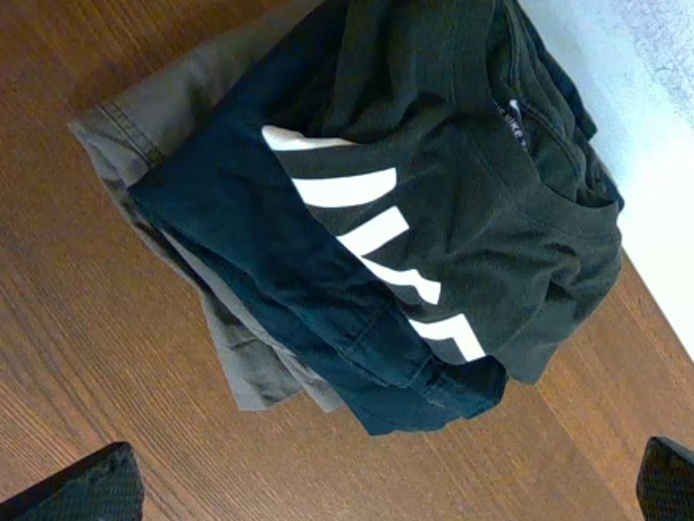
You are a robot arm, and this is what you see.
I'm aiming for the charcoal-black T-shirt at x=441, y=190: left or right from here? Right.
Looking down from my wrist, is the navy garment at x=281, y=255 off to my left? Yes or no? Yes.
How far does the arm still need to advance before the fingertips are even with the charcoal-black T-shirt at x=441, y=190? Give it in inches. Roughly 7.6 inches.
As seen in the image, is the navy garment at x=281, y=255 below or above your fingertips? Above.
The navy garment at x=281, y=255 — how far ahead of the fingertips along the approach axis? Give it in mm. Roughly 197 millimetres.
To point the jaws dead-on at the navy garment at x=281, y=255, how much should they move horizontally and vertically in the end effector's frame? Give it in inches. 2.5 inches left, then 1.6 inches down.
